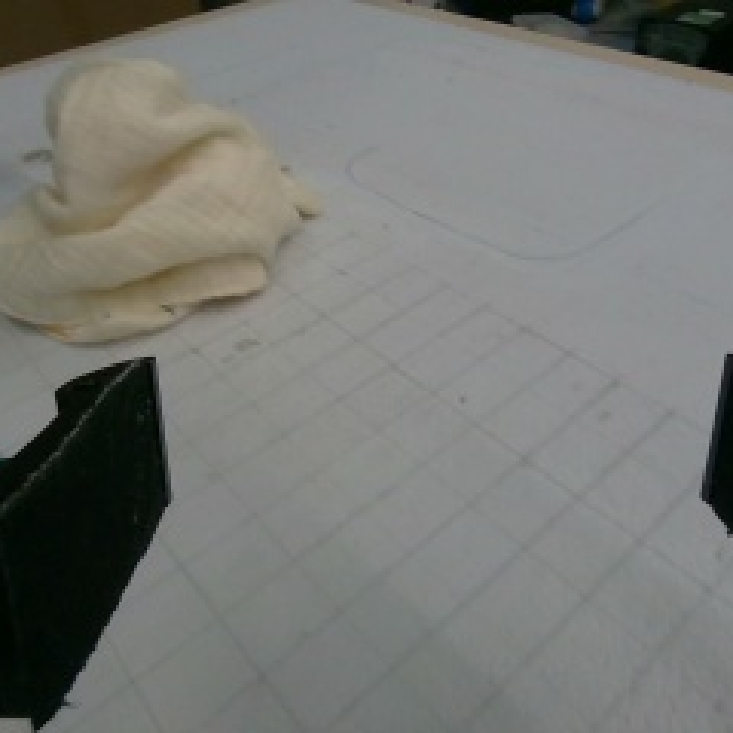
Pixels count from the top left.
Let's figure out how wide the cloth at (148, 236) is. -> Just about 9 centimetres.
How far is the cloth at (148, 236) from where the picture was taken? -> Close to 24 centimetres.
